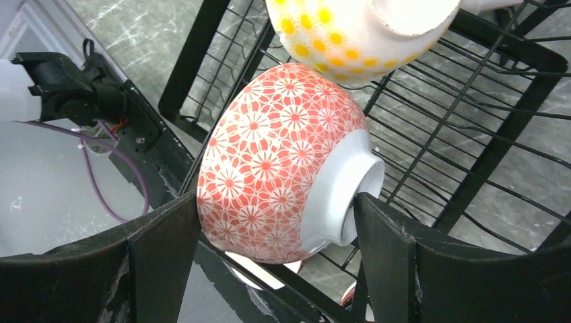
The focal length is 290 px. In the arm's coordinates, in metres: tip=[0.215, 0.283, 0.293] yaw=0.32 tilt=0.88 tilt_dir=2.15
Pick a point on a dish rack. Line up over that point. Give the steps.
Dish rack: pixel (466, 111)
Spot straight below the gripper: (279, 196)
Offset right in the image ≈ 0.153 m
Offset up in the image ≈ 0.075 m
Image right, in the arm's axes = (cos(yaw), sin(yaw)) = (cos(0.32), sin(0.32)) = (0.949, 0.315)
Image up, in the arm's axes = (-sin(yaw), cos(yaw)) = (-0.315, 0.949)
Move = offset right * image right + offset up * image up = 0.153 * (0.949, 0.315) + 0.075 * (-0.315, 0.949) = (0.122, 0.119) m
New position = tip + move = (0.215, 0.283) + (0.122, 0.119) = (0.337, 0.402) m
Length of the move = sqrt(0.122^2 + 0.119^2) = 0.170 m
Lined up to begin with (within 0.02 m)? 0.170 >= 0.02, so no
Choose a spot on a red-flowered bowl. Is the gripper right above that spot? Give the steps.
Red-flowered bowl: pixel (290, 163)
Spot straight below the gripper: (279, 196)
Offset right in the image ≈ 0.013 m
Offset up in the image ≈ 0.019 m
Image right, in the arm's axes = (cos(yaw), sin(yaw)) = (cos(0.32), sin(0.32)) = (0.949, 0.315)
Image up, in the arm's axes = (-sin(yaw), cos(yaw)) = (-0.315, 0.949)
Move = offset right * image right + offset up * image up = 0.013 * (0.949, 0.315) + 0.019 * (-0.315, 0.949) = (0.006, 0.022) m
New position = tip + move = (0.215, 0.283) + (0.006, 0.022) = (0.221, 0.305) m
Length of the move = sqrt(0.006^2 + 0.022^2) = 0.023 m
Lined up (within 0.02 m)? 0.023 >= 0.02, so no
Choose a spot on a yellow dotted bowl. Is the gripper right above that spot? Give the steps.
Yellow dotted bowl: pixel (355, 38)
Spot straight below the gripper: (279, 196)
Offset right in the image ≈ 0.037 m
Offset up in the image ≈ 0.078 m
Image right, in the arm's axes = (cos(yaw), sin(yaw)) = (cos(0.32), sin(0.32)) = (0.949, 0.315)
Image up, in the arm's axes = (-sin(yaw), cos(yaw)) = (-0.315, 0.949)
Move = offset right * image right + offset up * image up = 0.037 * (0.949, 0.315) + 0.078 * (-0.315, 0.949) = (0.011, 0.086) m
New position = tip + move = (0.215, 0.283) + (0.011, 0.086) = (0.226, 0.369) m
Length of the move = sqrt(0.011^2 + 0.086^2) = 0.087 m
Lined up (within 0.02 m)? 0.087 >= 0.02, so no
